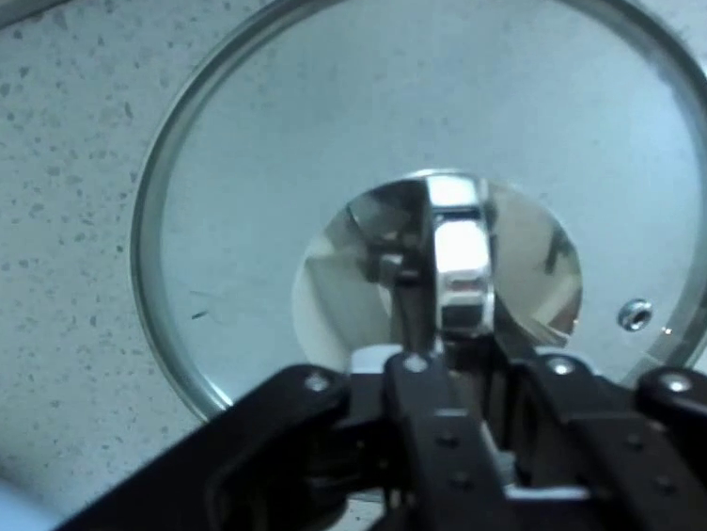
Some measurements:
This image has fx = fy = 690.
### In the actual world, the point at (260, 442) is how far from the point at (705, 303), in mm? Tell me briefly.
The point at (260, 442) and the point at (705, 303) are 208 millimetres apart.

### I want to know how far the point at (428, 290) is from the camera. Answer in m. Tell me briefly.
From the viewpoint of this photo, the point at (428, 290) is 0.162 metres away.

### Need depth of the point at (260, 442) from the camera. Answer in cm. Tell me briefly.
The point at (260, 442) has a depth from the camera of 10.2 centimetres.

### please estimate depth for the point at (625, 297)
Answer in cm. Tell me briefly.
The distance from the camera to the point at (625, 297) is 25.5 centimetres.

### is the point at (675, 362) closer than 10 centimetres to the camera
no

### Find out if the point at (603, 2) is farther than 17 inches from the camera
no

